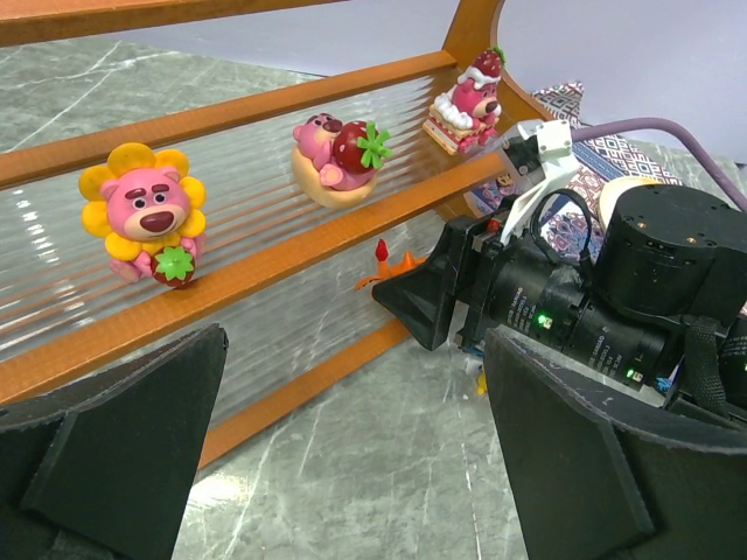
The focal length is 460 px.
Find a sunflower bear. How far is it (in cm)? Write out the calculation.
Location: (144, 197)
Edges: (85, 227), (203, 189)
Span in pixels = sqrt((203 - 85)^2 + (227 - 189)^2) = 124 px
Actual span: about 5.7 cm
Depth = focal length * actual span / span in pixels = 460 * 5.7 / 124 = 21.1 cm
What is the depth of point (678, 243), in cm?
21.0
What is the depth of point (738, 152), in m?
0.789
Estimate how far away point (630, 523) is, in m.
0.065
